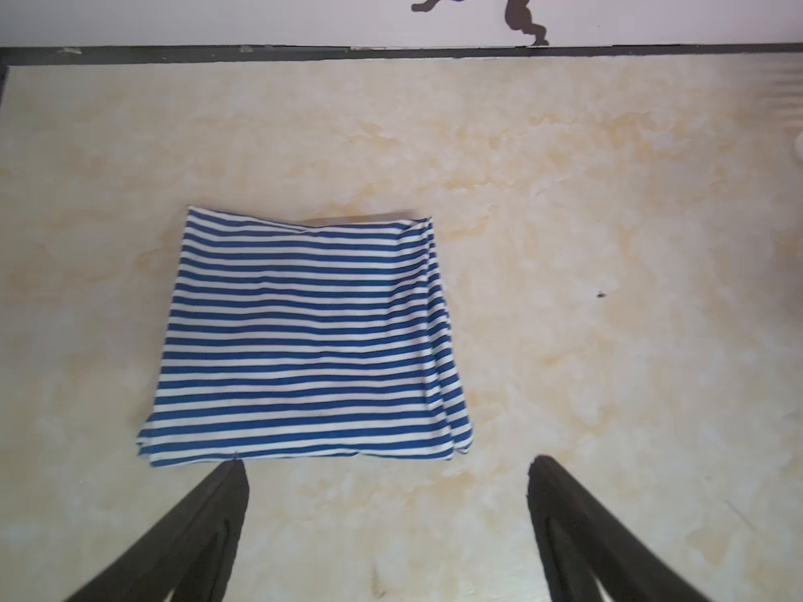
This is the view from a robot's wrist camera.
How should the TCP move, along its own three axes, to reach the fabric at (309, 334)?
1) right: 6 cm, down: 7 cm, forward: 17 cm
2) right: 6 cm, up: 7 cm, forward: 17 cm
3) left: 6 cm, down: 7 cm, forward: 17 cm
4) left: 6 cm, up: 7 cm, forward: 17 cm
3) left: 6 cm, down: 7 cm, forward: 17 cm
